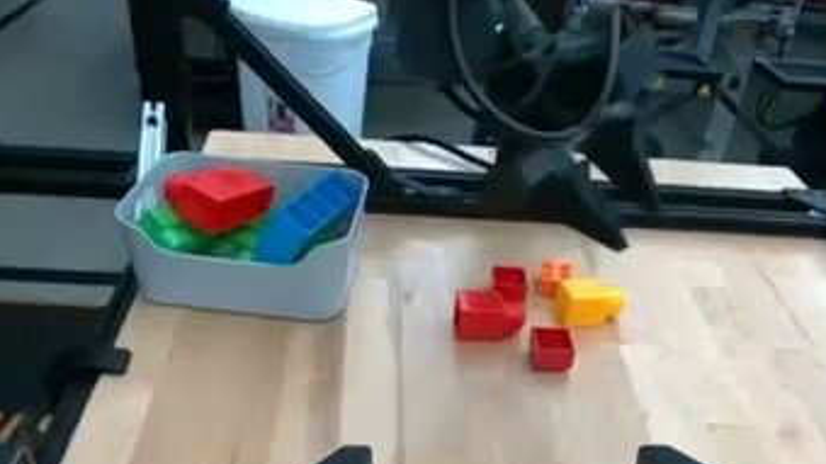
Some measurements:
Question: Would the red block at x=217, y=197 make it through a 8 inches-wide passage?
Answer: Yes

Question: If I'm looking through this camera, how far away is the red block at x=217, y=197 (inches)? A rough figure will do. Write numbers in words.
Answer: Twenty-six inches

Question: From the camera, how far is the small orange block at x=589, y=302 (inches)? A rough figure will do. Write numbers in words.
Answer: Twenty-seven inches

